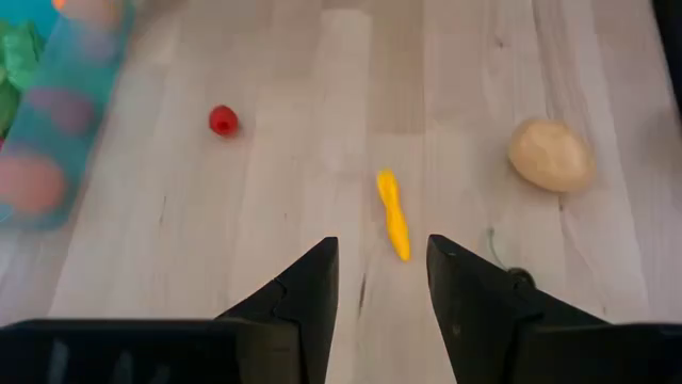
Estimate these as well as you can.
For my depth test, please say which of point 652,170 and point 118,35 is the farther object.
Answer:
Point 118,35
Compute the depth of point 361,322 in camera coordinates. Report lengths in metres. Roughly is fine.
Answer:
0.23 metres
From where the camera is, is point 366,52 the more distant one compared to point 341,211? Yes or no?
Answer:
Yes
